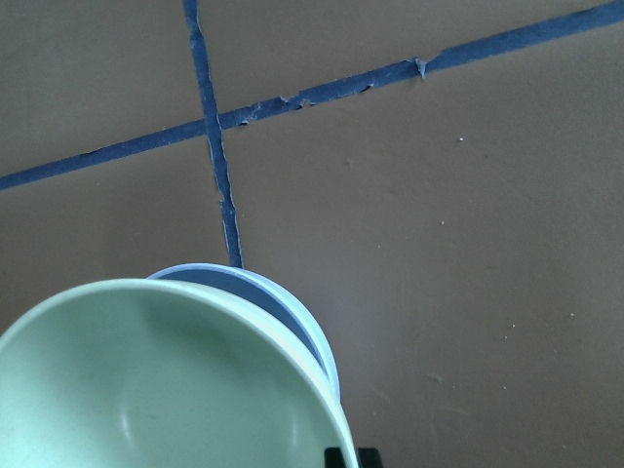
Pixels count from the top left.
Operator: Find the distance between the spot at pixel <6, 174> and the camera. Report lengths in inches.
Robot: 13.2
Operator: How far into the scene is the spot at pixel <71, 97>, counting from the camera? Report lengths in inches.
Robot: 12.3
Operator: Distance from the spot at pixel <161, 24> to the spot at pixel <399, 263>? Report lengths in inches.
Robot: 8.3
